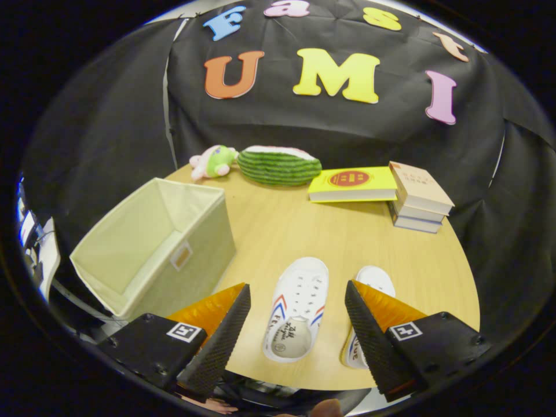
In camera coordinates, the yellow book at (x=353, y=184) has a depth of 20 in.
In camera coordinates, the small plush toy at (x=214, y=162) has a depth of 24 in.
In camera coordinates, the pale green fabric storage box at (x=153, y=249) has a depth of 15 in.
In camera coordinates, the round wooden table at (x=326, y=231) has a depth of 18 in.
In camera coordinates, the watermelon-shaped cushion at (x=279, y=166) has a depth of 22 in.
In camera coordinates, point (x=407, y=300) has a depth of 10 in.
